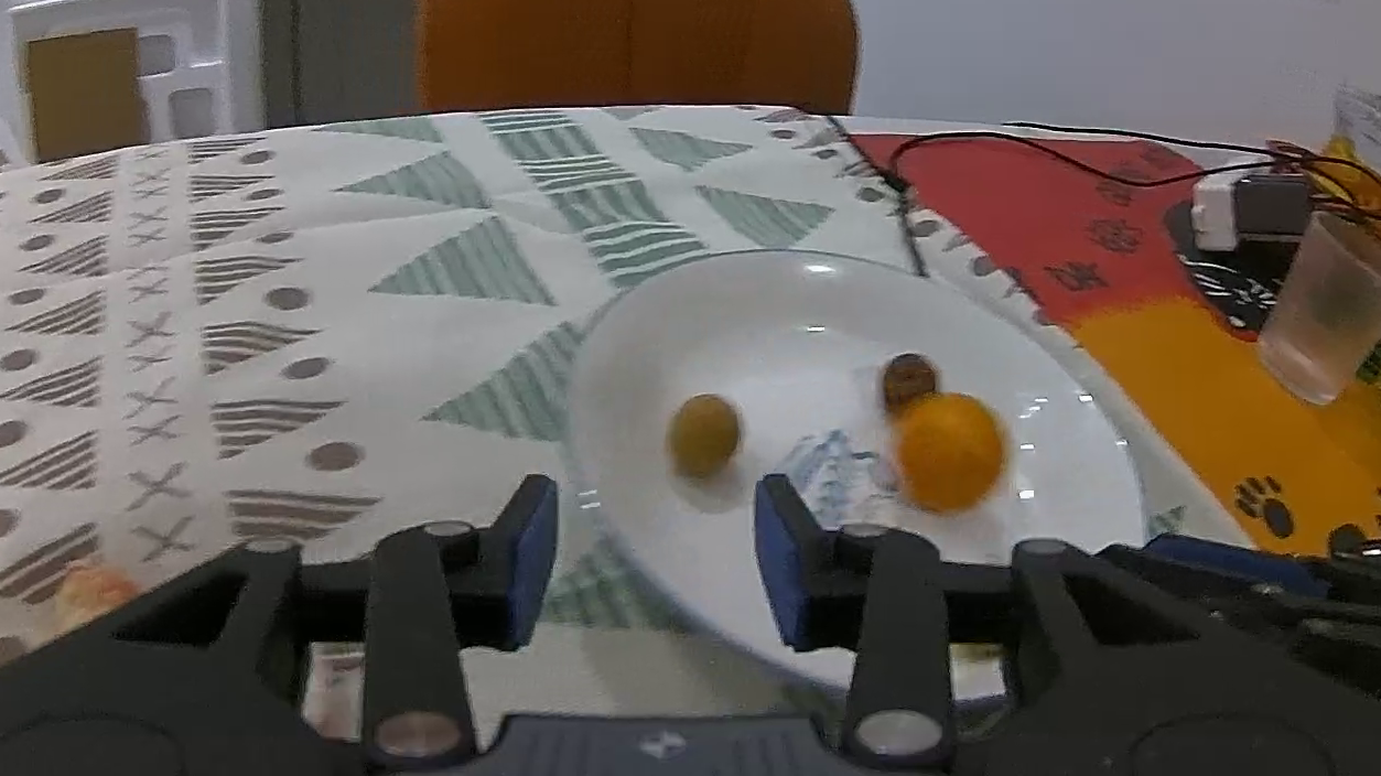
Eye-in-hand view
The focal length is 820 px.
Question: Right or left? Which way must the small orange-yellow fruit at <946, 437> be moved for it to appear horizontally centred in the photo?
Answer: Left

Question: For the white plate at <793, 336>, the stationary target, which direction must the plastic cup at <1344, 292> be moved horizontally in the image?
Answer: Left

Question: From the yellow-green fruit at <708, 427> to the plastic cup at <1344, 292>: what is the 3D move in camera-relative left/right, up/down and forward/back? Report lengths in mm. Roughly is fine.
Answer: Right by 387 millimeters, then up by 46 millimeters, then forward by 90 millimeters

